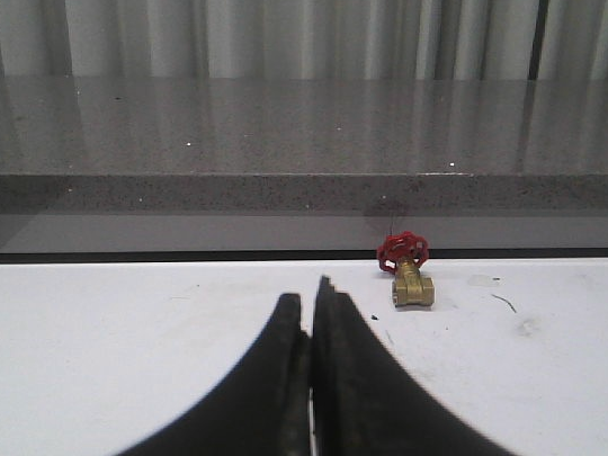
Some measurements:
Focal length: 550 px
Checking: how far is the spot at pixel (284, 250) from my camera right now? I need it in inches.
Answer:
About 23.6 inches.
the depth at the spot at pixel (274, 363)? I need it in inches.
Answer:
3.6 inches from the camera.
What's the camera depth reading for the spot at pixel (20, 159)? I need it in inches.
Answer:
Looks like 23.4 inches.
